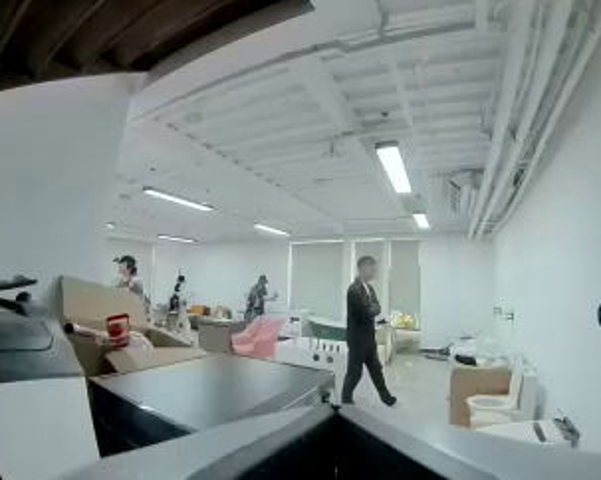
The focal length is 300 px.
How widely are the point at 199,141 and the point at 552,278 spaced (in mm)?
3716

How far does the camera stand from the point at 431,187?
13.017ft

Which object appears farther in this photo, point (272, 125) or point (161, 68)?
point (272, 125)

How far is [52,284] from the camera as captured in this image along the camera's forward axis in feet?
4.695

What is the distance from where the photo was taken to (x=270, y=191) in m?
4.653

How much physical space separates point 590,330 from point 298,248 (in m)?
5.129

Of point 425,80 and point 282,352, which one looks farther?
point 282,352

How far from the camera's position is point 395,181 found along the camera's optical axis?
9.932ft

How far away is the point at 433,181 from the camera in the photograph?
12.457 ft

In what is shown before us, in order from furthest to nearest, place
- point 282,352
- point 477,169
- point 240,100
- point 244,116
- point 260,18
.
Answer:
point 282,352 > point 477,169 > point 244,116 > point 240,100 > point 260,18

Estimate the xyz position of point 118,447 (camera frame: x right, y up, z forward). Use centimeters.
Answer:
(-52.0, -56.1, 66.5)

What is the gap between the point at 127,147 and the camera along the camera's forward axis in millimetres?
3215

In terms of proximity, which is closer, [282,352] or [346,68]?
[346,68]

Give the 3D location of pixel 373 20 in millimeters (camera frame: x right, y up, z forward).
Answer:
(329, 1064, 1250)

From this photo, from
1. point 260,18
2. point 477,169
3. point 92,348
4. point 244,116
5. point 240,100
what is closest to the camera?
point 92,348

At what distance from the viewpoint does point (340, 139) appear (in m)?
2.499

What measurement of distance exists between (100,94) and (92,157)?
1.327ft

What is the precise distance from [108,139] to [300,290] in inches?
184.07

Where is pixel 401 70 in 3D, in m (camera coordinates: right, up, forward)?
(0.681, 1.198, 1.882)

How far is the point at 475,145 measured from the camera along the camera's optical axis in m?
2.774

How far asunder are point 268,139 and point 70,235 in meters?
2.099

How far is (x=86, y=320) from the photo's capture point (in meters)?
1.444

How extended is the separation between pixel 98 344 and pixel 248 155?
2799 millimetres
